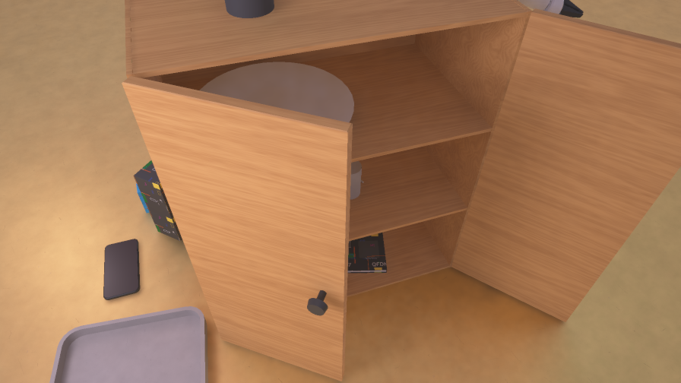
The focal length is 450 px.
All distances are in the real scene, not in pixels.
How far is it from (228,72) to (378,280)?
49.8cm

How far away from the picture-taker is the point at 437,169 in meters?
0.906

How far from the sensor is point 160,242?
101.1cm

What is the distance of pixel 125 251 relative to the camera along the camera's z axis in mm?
983

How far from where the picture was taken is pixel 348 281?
936mm

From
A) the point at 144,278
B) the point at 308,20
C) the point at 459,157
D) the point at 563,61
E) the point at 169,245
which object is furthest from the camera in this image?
the point at 169,245

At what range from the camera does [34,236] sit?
1019 millimetres

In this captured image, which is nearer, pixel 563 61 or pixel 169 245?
pixel 563 61

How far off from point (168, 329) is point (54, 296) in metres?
0.258

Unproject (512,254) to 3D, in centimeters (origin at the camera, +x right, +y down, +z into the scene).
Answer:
(32.0, 11.7, 84.6)

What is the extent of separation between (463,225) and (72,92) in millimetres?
1258

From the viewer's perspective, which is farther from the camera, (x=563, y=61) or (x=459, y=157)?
(x=459, y=157)

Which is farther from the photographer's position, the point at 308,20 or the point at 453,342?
the point at 453,342

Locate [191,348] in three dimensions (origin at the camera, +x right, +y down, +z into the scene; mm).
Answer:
(-275, 289, 837)

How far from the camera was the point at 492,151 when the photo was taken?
73.1 centimetres

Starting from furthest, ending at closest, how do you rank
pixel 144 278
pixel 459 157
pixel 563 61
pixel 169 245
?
pixel 169 245 > pixel 144 278 > pixel 459 157 > pixel 563 61

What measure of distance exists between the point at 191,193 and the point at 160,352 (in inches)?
17.06

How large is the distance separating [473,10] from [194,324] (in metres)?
0.722

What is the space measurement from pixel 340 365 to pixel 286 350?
9.9 cm

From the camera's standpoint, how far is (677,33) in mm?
1718

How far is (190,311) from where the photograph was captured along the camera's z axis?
2.864 ft

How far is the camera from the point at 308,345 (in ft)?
2.423

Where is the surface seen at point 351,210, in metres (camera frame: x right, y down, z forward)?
(0.020, 0.035, 0.827)
